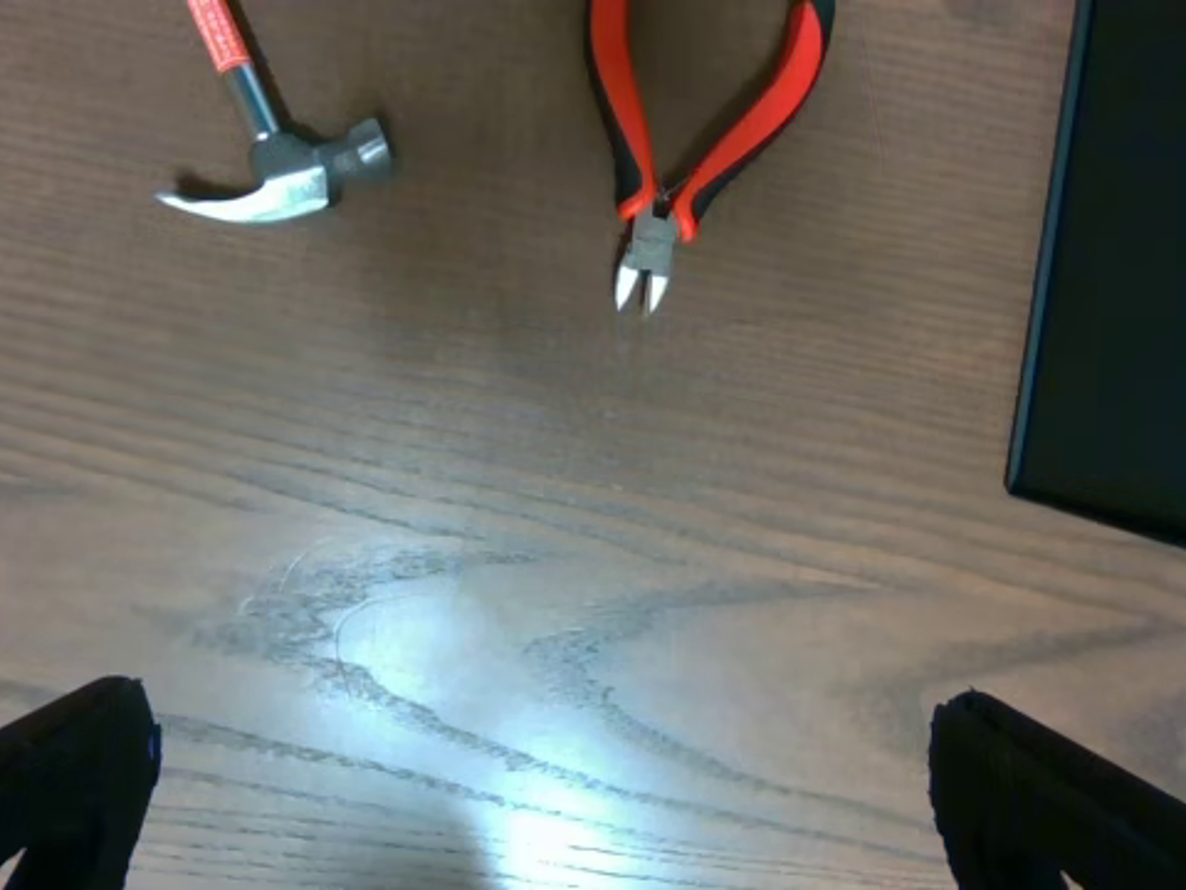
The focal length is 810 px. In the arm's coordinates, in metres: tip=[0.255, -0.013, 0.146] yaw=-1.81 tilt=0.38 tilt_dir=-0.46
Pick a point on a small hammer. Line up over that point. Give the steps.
Small hammer: pixel (300, 169)
Where the gripper would land: (503, 510)
Error right in the picture: about -0.058 m
Error up in the picture: about 0.098 m
Picture right, in the arm's axes = (cos(yaw), sin(yaw)) = (cos(-1.81), sin(-1.81)) = (-0.237, -0.972)
Picture up, in the arm's axes = (-sin(yaw), cos(yaw)) = (0.972, -0.237)
Move = error right * picture right + error up * picture up = -0.058 * (-0.237, -0.972) + 0.098 * (0.972, -0.237) = (0.109, 0.033) m
Goal = tip + move = (0.255, -0.013) + (0.109, 0.033) = (0.364, 0.020) m
Length of the move = sqrt(0.109^2 + 0.033^2) = 0.114 m
Lined up before the move (within 0.02 m)? 0.114 >= 0.02, so no
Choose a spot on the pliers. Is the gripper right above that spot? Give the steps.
Pliers: pixel (660, 211)
Where the gripper would land: (503, 510)
Error right in the picture: about 0.046 m
Error up in the picture: about 0.090 m
Picture right, in the arm's axes = (cos(yaw), sin(yaw)) = (cos(-1.81), sin(-1.81)) = (-0.237, -0.972)
Picture up, in the arm's axes = (-sin(yaw), cos(yaw)) = (0.972, -0.237)
Move = error right * picture right + error up * picture up = 0.046 * (-0.237, -0.972) + 0.090 * (0.972, -0.237) = (0.077, -0.066) m
Goal = tip + move = (0.255, -0.013) + (0.077, -0.066) = (0.332, -0.079) m
Length of the move = sqrt(0.077^2 + (-0.066)^2) = 0.101 m
Lined up (within 0.02 m)? 0.101 >= 0.02, so no
